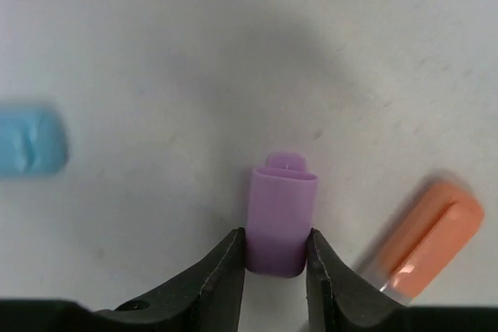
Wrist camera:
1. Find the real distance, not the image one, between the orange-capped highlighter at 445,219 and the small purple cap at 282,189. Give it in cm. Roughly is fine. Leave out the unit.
6
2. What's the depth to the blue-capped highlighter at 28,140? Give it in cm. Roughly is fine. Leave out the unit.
12
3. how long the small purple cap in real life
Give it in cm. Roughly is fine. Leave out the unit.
5
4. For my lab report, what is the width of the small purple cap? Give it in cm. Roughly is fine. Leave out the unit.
2
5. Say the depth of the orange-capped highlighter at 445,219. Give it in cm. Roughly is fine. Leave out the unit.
13
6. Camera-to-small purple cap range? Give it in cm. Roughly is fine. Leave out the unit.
13
